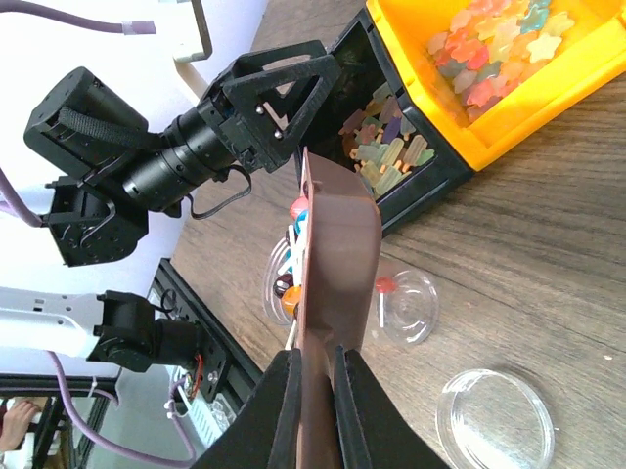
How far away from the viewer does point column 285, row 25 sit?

64.9 cm

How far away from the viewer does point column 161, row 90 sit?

72.7 cm

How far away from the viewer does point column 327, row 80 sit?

26.7 cm

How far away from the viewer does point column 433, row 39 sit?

35.2 cm

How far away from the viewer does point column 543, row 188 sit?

25.3 cm

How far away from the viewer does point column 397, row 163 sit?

34.3 cm

